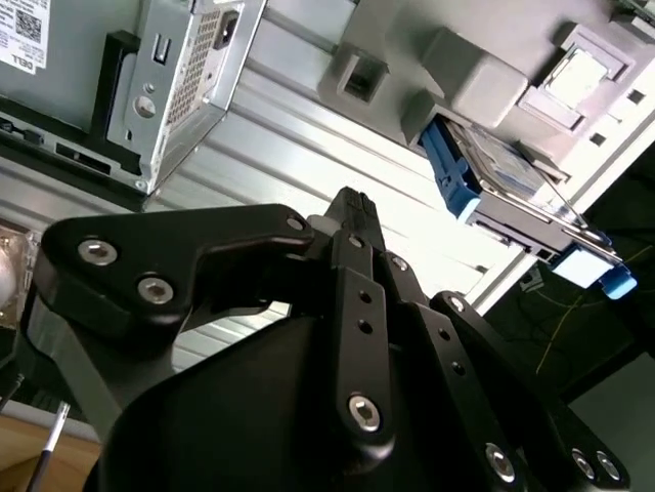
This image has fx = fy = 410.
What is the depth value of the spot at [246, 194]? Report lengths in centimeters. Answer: 39.4 cm
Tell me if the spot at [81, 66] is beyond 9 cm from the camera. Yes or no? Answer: Yes
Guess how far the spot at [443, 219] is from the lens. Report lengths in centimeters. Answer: 39.9 cm
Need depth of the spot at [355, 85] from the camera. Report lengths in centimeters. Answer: 30.4 cm
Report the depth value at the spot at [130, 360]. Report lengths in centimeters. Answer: 7.0 cm
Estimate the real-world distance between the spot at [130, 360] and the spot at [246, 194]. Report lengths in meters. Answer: 0.335 m
